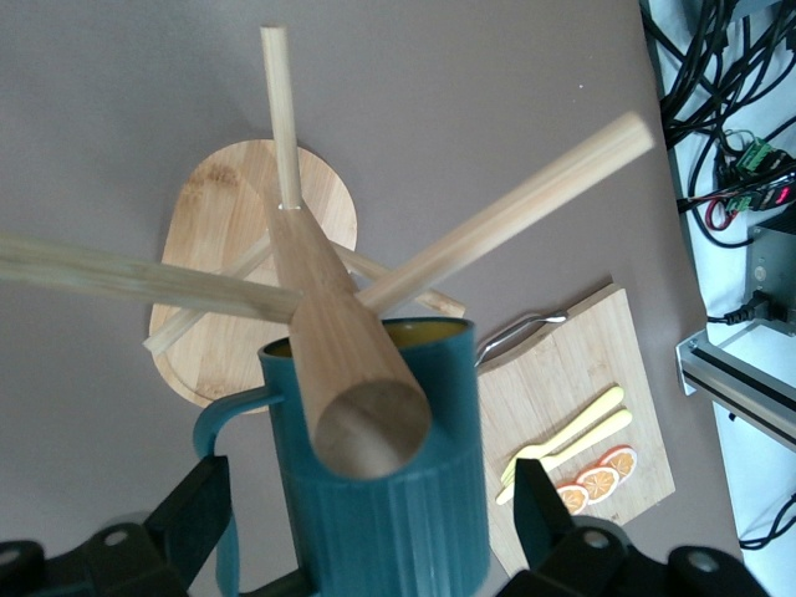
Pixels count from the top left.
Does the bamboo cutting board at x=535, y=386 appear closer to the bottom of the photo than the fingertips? no
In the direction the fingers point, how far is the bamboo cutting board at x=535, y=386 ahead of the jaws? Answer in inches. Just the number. 12.0
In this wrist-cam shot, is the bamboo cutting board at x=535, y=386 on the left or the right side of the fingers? right
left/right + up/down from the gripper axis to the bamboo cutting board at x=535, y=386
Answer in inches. right by 5.5; down by 1.8
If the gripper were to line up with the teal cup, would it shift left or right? right
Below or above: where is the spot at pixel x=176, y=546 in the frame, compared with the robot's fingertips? below
